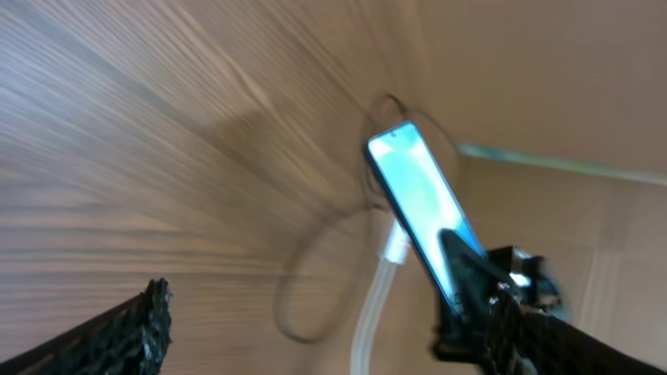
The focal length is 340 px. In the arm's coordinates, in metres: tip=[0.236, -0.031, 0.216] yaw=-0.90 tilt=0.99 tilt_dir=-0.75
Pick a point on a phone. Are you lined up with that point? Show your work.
Phone: at (409, 175)
Where the gripper would land if lowered vertically: (35, 172)
Gap right in the picture ≈ 0.194 m
Gap up in the picture ≈ -0.019 m
Picture right, in the arm's axes = (cos(yaw), sin(yaw)) = (cos(-0.90), sin(-0.90)) = (0.622, -0.783)
Picture up, in the arm's axes = (-sin(yaw), cos(yaw)) = (0.783, 0.622)
Move = gap right × picture right + gap up × picture up = 0.194 × (0.622, -0.783) + (-0.019) × (0.783, 0.622) = (0.106, -0.164) m
Target = tip + move = (0.236, -0.031) + (0.106, -0.164) = (0.342, -0.195) m
Length of the move = √(0.106² + (-0.164)²) = 0.195 m
Lined up (within 0.02 m)? 0.195 ≥ 0.02, so no
